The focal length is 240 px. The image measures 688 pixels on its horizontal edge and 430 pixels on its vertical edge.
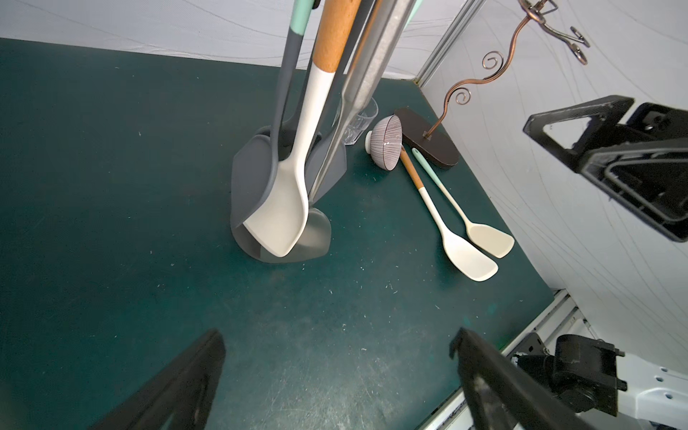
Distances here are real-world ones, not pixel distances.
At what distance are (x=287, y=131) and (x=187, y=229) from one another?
0.23 meters

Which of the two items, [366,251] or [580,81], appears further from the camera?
[580,81]

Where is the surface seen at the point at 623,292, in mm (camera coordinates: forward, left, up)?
(519, -612, -172)

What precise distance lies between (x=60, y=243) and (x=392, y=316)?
45.9 centimetres

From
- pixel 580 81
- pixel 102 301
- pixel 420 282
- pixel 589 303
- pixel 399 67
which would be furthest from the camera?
pixel 399 67

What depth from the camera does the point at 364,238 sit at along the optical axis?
17.85 inches

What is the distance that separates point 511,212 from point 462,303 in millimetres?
350

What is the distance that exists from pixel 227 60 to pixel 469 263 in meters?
0.65

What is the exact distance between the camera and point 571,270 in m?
0.58

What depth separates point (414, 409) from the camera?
35.4 cm

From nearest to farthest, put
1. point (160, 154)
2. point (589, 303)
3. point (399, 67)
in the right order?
1. point (160, 154)
2. point (589, 303)
3. point (399, 67)

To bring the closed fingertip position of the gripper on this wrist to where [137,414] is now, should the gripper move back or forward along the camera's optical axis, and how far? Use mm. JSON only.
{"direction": "back", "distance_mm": 37}

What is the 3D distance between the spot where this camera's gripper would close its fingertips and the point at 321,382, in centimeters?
28.7

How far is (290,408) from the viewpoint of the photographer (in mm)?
301

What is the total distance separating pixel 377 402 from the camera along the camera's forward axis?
1.114 ft

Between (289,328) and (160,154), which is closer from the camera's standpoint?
(289,328)

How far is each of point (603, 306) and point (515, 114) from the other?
46.8 cm

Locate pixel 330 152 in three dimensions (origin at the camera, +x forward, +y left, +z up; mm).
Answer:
(219, 9, 47)

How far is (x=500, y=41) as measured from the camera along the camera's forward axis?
1.986 ft

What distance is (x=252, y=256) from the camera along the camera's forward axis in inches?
14.26

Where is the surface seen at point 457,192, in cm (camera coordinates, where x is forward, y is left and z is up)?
(61.8, -30.0, 3.6)

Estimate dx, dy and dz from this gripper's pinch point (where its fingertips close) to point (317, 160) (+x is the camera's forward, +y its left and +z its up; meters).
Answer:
(0.165, 0.024, 0.098)

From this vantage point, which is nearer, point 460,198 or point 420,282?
point 420,282

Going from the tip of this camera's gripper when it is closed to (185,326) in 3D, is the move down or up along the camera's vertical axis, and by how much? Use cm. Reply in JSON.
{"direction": "down", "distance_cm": 8.7}

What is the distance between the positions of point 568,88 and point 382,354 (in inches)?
25.78

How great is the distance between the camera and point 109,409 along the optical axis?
246 millimetres

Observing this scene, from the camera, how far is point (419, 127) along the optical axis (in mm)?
658
